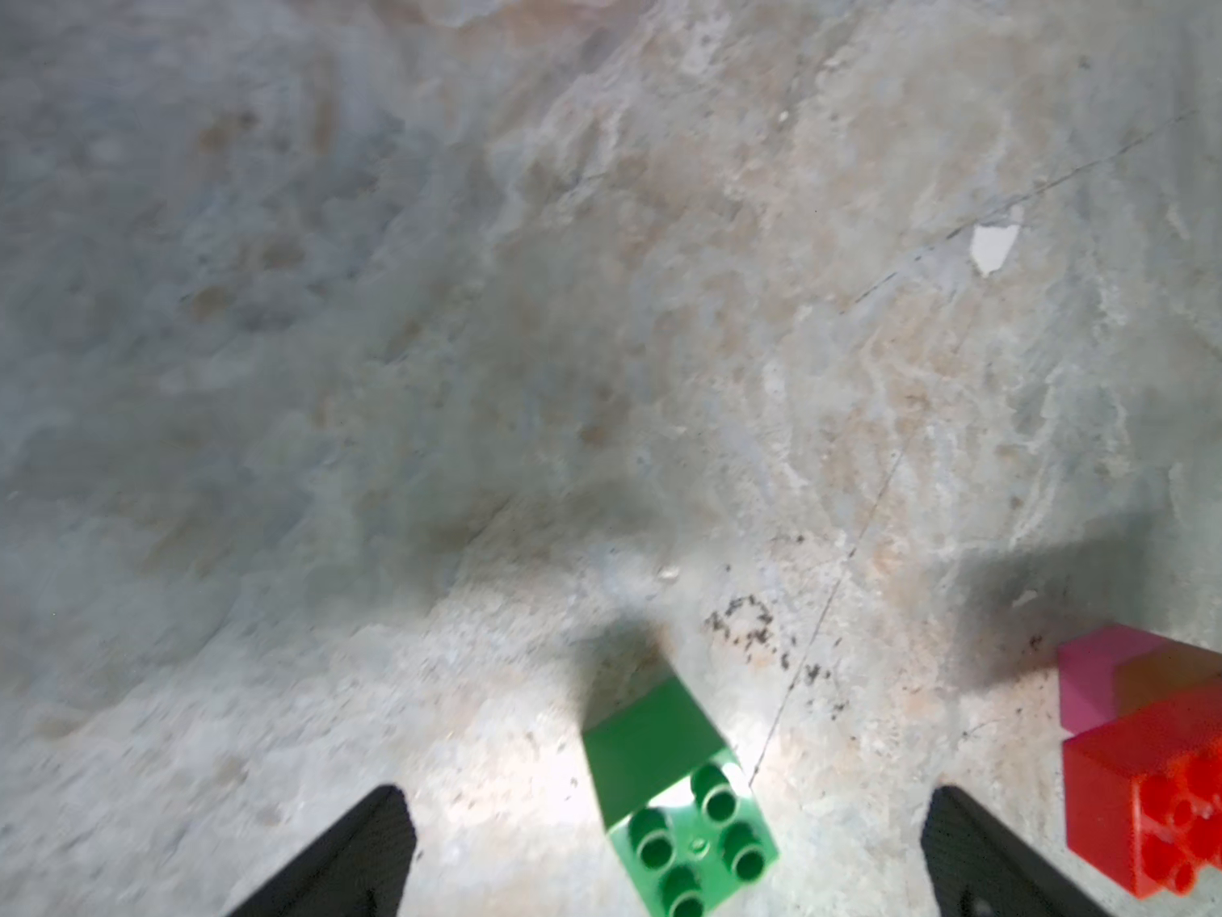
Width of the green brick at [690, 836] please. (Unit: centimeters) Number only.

3.2

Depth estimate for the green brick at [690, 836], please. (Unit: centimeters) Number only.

12.1

